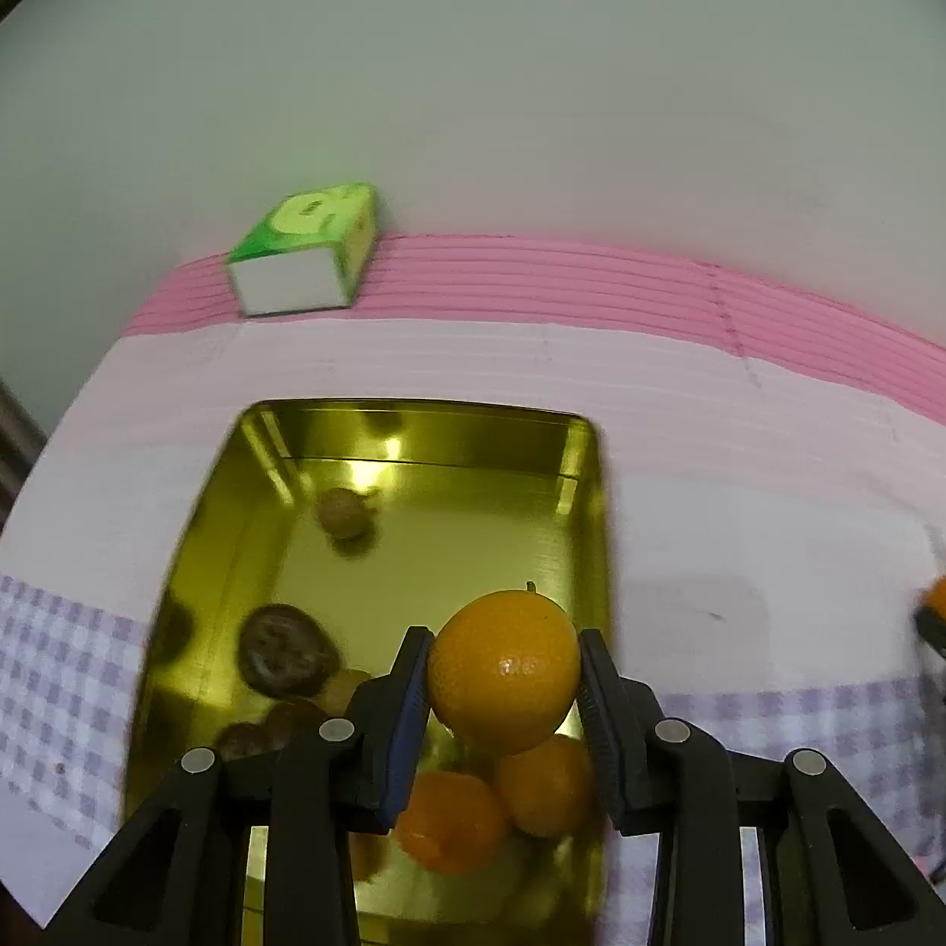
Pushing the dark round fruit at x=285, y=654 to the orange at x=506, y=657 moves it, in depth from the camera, closer
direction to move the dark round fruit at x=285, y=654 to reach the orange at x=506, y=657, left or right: right
